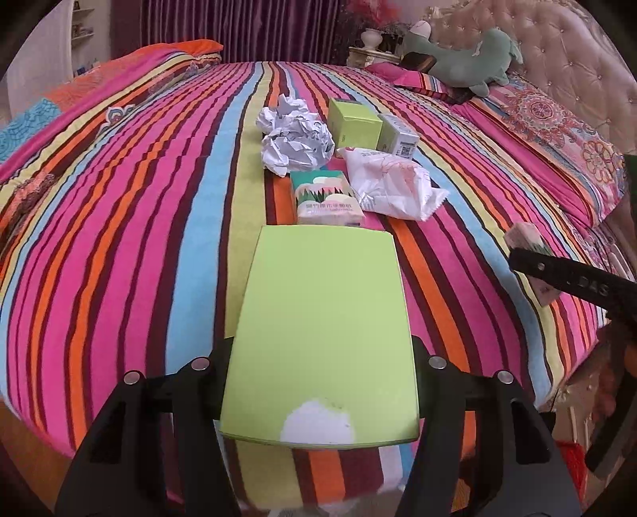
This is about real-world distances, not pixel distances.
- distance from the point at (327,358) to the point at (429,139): 45.1 cm
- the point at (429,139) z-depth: 38.6 cm
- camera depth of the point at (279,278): 9.8 cm
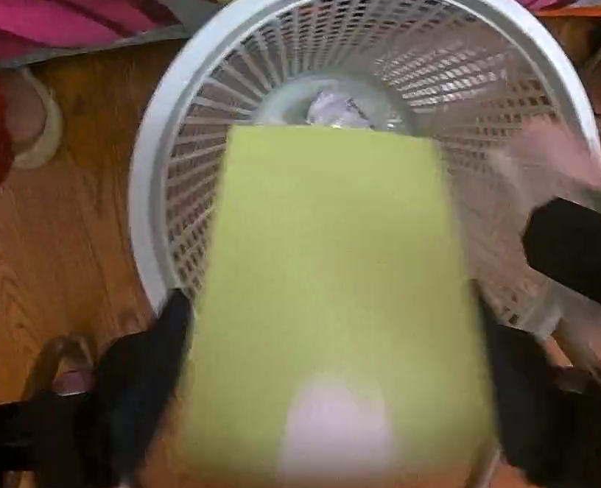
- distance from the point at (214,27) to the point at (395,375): 15.8 cm
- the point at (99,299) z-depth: 45.6 cm
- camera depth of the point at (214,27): 17.5 cm
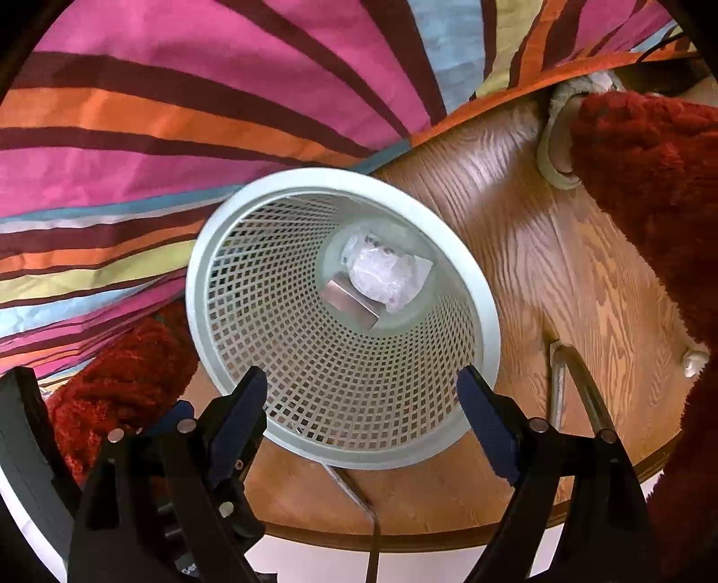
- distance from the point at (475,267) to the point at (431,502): 70.0 cm
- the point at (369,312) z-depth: 37.0 cm
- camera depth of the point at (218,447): 6.4 cm
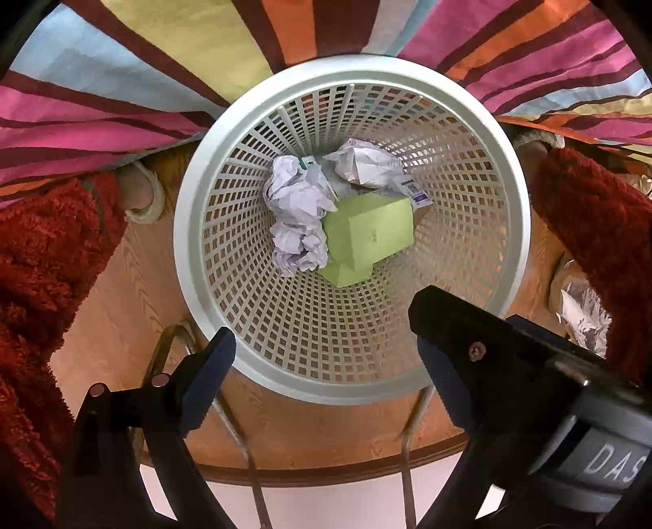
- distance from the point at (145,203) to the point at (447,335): 39.3 cm
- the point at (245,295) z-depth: 20.2 cm
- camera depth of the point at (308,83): 10.6 cm
